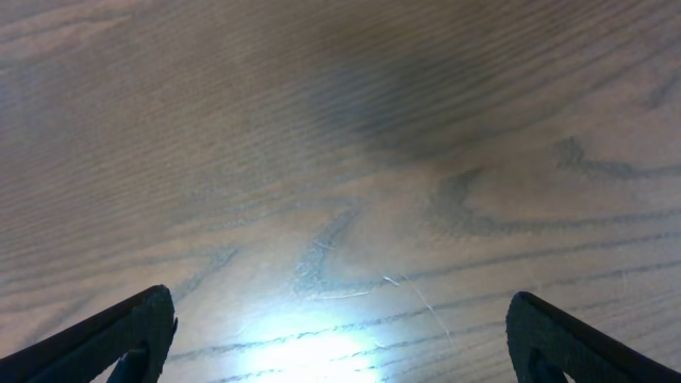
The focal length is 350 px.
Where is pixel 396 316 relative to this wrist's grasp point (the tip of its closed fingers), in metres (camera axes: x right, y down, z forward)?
(0.036, 0.043, 0.117)

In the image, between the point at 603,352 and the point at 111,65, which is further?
the point at 111,65

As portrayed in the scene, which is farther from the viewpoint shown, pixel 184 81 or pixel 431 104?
pixel 184 81

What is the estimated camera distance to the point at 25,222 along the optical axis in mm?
249

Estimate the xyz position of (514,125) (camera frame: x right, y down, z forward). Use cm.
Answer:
(10.6, -3.9, 20.6)

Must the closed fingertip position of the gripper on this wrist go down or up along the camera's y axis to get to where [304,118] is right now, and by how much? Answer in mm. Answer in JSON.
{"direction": "up", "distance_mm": 81}

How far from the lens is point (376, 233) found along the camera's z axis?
215 millimetres

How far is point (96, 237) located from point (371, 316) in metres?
0.198

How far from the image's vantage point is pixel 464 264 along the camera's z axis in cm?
20.7

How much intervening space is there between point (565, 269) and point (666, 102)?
11.1cm

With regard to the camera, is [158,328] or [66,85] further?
[66,85]

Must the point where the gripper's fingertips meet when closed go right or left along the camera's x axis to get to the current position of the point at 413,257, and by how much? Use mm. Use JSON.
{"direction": "right", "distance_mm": 47}

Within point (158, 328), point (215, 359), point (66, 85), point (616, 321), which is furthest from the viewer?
point (66, 85)

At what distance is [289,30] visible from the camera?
0.227 m

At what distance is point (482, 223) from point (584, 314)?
0.251 feet

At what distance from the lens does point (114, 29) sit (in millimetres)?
245

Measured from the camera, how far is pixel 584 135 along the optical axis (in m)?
0.201

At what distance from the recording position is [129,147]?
240 millimetres

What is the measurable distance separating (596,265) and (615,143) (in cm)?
7.2

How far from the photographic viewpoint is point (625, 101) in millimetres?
198

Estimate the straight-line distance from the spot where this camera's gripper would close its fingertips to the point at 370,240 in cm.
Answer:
12.2

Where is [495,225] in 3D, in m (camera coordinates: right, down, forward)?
(0.094, 0.021, 0.206)

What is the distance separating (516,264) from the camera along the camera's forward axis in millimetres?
204

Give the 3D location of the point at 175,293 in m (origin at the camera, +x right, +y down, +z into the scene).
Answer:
(-0.110, 0.070, 0.232)

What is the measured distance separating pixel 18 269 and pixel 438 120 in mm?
313

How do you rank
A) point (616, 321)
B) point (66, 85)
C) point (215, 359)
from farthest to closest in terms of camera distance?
1. point (66, 85)
2. point (215, 359)
3. point (616, 321)

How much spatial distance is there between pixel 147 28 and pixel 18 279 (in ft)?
0.669
